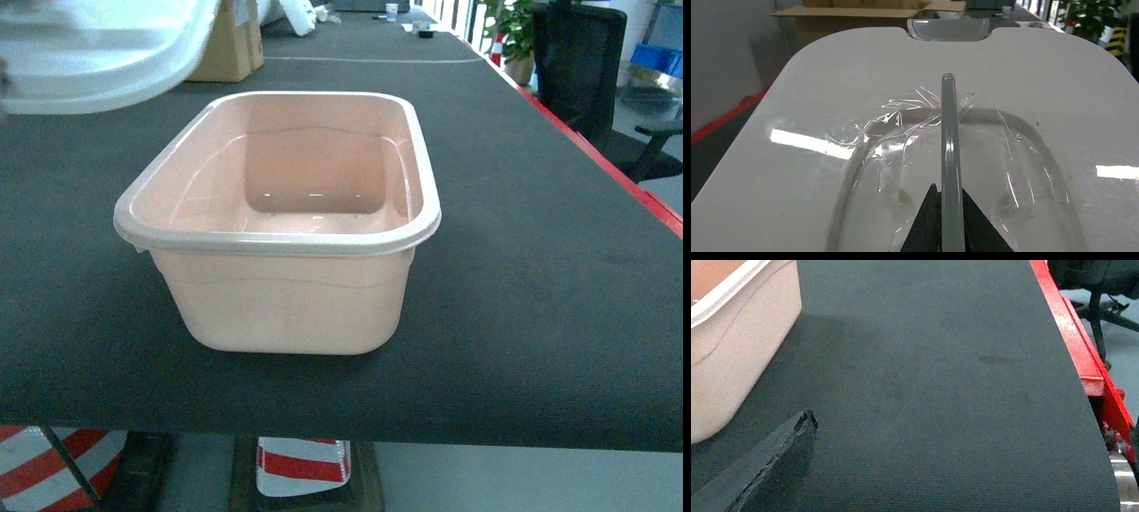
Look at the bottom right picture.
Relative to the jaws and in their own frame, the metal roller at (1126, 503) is 15.9cm right, 23.9cm down and 15.4cm forward.
